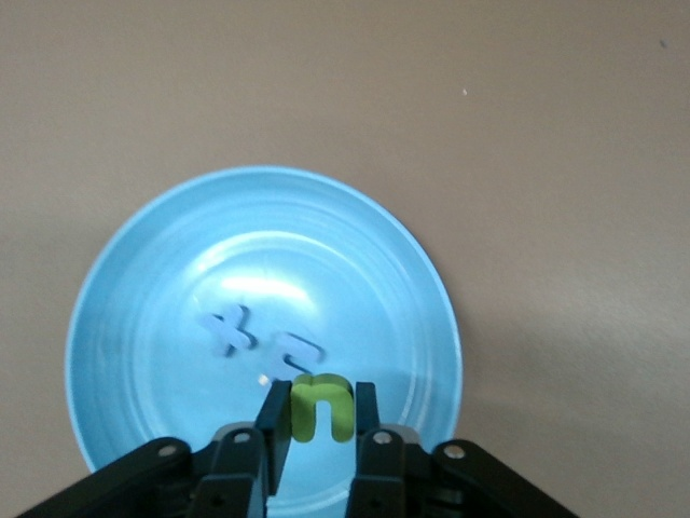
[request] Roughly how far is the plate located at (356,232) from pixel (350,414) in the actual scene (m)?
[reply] 0.100
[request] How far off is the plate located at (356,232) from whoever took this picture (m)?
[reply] 0.219
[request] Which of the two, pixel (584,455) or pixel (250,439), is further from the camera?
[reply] pixel (584,455)
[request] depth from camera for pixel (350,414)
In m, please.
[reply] 0.147
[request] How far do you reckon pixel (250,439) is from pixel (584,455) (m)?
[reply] 0.188
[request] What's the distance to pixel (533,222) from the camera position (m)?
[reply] 0.227
